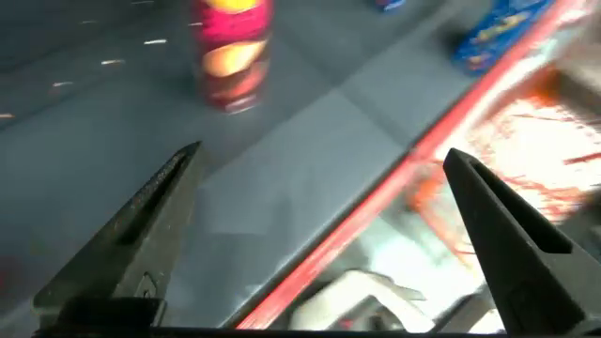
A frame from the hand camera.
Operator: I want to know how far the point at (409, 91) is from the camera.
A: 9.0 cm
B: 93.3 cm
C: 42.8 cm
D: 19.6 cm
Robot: C
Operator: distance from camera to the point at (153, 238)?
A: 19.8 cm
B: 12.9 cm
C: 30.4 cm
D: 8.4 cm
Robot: D
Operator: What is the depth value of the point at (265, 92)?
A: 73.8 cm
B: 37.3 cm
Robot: B
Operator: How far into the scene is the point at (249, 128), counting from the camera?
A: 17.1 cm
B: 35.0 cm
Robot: B
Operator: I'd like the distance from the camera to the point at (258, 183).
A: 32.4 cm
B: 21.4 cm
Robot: A
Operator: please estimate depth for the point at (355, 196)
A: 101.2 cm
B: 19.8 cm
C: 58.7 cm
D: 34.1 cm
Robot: D
